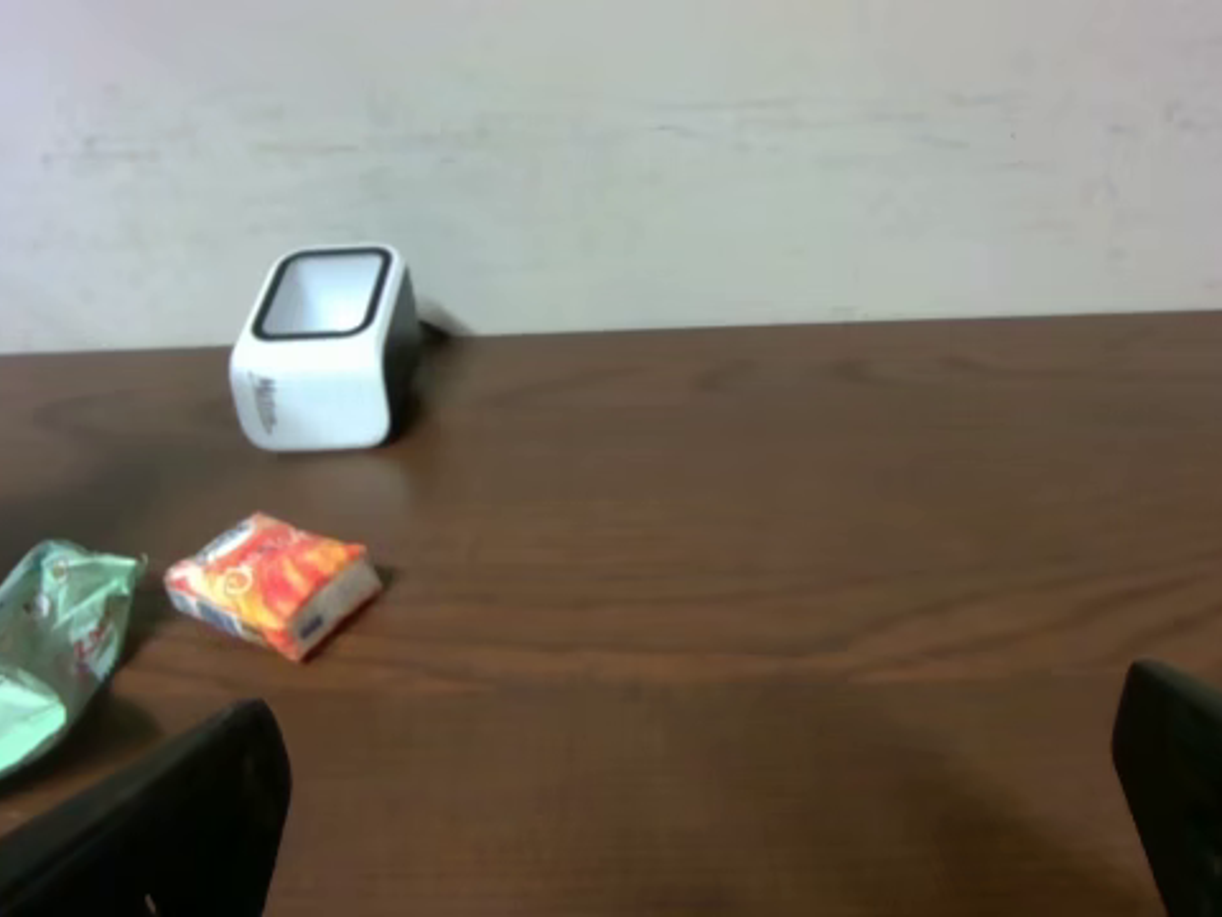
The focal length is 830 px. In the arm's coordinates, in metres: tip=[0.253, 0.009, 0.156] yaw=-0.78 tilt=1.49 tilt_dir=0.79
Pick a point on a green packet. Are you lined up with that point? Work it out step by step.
Green packet: at (31, 658)
Where the gripper would land, going straight down: below the picture
Offset right in the picture ≈ -0.239 m
Offset up in the picture ≈ 0.155 m
Picture right, in the arm's axes = (cos(yaw), sin(yaw)) = (cos(-0.78), sin(-0.78)) = (0.711, -0.703)
Picture up, in the arm's axes = (-sin(yaw), cos(yaw)) = (0.703, 0.711)
Move = offset right × picture right + offset up × picture up = -0.239 × (0.711, -0.703) + 0.155 × (0.703, 0.711) = (-0.061, 0.278) m
New position = tip + move = (0.253, 0.009) + (-0.061, 0.278) = (0.192, 0.287) m
Length of the move = √((-0.061)² + 0.278²) = 0.285 m
Lined up (within 0.02 m)? 0.285 ≥ 0.02, so no
